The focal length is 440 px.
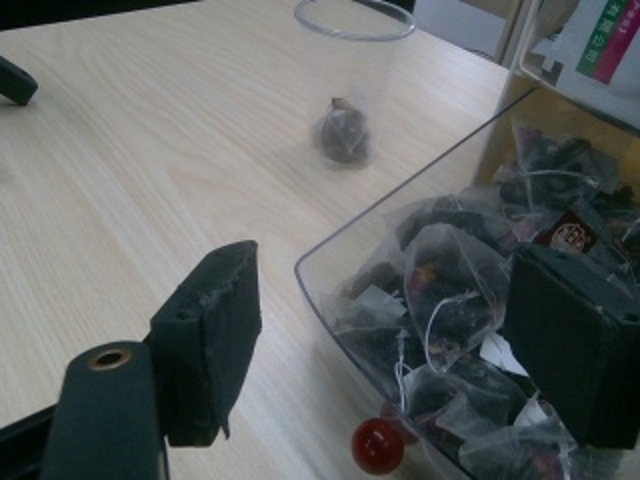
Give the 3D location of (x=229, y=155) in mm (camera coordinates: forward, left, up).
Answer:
(306, 63, 59)

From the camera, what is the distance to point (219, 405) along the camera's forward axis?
0.073 meters

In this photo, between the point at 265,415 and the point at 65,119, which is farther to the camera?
the point at 65,119

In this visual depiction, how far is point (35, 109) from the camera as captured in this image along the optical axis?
33.6 centimetres

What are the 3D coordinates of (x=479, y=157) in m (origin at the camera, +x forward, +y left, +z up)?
(0.206, -0.077, 0.040)

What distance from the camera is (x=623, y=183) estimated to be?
190 mm

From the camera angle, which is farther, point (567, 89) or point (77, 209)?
point (77, 209)

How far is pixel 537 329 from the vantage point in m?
0.085

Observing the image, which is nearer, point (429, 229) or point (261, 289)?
point (429, 229)

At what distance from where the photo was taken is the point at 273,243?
249 mm

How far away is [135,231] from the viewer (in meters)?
0.252

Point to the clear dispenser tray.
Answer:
[479, 331]

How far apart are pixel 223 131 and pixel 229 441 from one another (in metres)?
0.224

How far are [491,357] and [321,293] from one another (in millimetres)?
68

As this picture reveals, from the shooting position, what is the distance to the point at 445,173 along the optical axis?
0.624 feet

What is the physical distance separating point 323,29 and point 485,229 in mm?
138

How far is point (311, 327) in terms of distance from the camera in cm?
21.1

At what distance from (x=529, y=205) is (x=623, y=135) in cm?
4.9

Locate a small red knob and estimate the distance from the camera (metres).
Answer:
(377, 445), 0.139 metres
